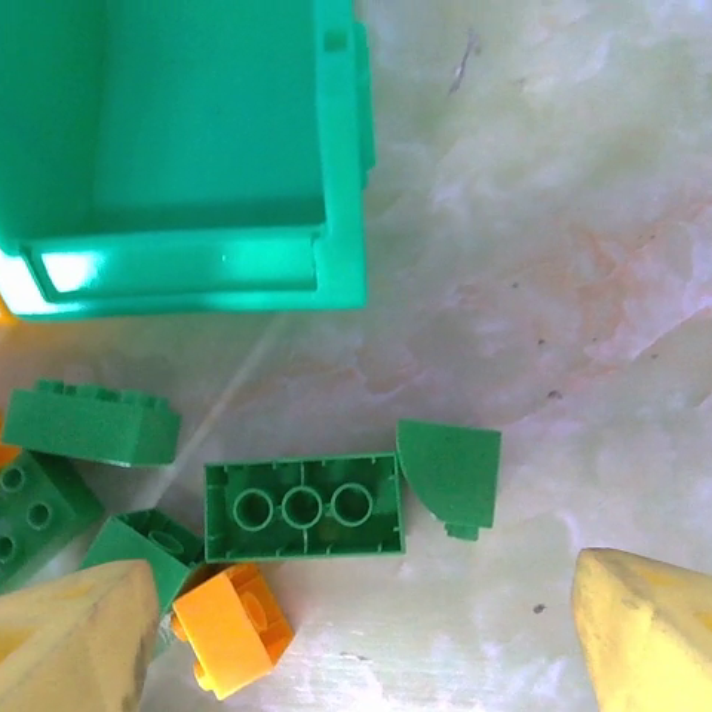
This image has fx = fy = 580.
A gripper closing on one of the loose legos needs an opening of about 25 mm.
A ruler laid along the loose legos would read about 57 mm.
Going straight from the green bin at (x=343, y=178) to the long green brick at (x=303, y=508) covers 104 mm.
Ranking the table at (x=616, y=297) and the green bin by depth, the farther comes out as the table.
